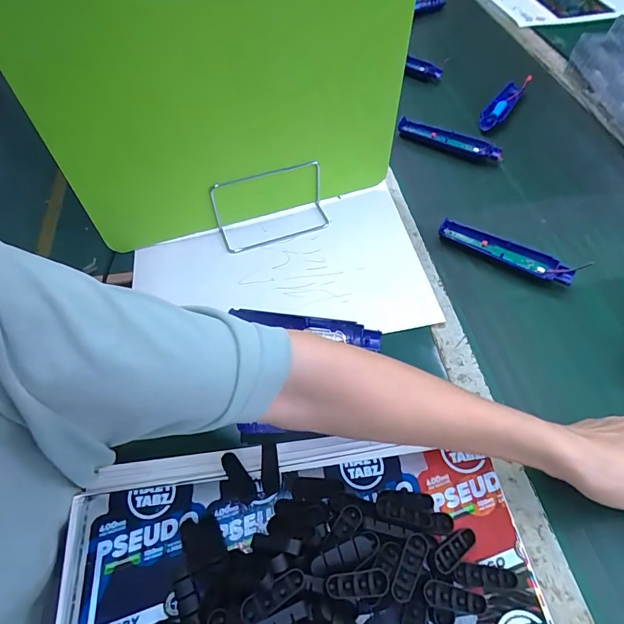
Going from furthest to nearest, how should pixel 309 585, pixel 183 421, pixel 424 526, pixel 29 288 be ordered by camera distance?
pixel 424 526 > pixel 309 585 > pixel 183 421 > pixel 29 288

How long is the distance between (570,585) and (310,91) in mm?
517

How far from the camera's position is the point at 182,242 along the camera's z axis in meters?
0.561

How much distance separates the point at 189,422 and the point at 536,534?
317mm

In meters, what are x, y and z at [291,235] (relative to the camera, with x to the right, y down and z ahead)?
(-0.029, -0.107, 0.569)

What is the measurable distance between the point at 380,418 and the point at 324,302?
8.98 inches

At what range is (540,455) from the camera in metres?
0.307

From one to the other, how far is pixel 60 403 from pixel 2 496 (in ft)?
0.253

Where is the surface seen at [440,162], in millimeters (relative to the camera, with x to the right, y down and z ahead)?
(215, -250, 684)

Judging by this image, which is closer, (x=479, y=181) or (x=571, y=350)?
(x=571, y=350)

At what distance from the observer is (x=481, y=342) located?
53.7 centimetres

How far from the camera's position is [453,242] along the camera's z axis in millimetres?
567

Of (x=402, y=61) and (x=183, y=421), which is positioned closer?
(x=183, y=421)

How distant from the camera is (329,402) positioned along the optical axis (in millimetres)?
290

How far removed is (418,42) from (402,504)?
3.503 ft

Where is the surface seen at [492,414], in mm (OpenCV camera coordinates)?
(135, 76, 306)

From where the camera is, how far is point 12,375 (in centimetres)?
20.9

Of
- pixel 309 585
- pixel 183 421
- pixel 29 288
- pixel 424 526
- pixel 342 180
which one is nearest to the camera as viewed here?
pixel 29 288

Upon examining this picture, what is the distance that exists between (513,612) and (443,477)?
0.106 meters

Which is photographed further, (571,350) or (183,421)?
(571,350)

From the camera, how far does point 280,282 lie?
527 mm

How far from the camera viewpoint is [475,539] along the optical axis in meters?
0.340

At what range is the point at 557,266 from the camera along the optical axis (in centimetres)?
51.4
